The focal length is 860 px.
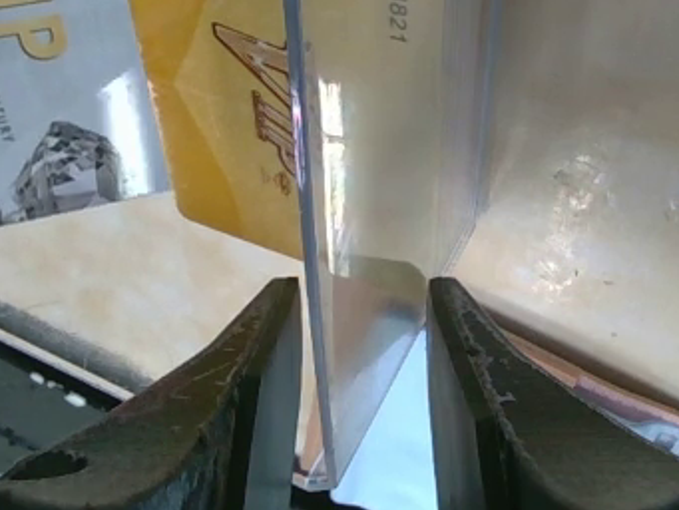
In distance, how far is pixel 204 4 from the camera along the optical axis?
0.428 feet

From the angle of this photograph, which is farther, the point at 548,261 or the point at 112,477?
the point at 548,261

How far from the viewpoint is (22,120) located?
6.11 inches

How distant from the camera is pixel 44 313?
0.31m

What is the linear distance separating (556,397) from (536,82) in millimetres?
66

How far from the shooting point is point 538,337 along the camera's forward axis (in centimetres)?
18.7

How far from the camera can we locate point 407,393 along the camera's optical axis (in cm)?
21.4

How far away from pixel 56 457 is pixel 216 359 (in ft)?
0.10

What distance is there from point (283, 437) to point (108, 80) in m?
0.08

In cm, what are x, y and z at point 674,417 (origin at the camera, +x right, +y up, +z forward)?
(7.0, -3.4, 18.0)

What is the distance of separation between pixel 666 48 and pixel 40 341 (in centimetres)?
26.4

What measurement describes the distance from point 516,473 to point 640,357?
0.11 metres

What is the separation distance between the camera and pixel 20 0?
140 millimetres

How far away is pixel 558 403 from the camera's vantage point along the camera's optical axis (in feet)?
0.30

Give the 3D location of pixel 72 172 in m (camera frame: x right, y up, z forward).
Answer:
(-0.051, 0.016, 0.166)

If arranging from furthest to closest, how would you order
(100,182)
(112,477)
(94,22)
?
(100,182) → (94,22) → (112,477)

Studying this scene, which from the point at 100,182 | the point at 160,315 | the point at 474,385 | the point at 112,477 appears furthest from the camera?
the point at 160,315

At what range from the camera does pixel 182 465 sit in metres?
0.07

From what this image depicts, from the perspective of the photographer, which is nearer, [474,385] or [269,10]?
[474,385]

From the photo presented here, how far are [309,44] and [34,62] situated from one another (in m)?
0.05

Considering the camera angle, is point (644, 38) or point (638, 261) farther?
point (638, 261)

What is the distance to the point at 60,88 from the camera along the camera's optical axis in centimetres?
15.3

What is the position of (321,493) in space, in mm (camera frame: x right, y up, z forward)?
(-6, -81, 304)
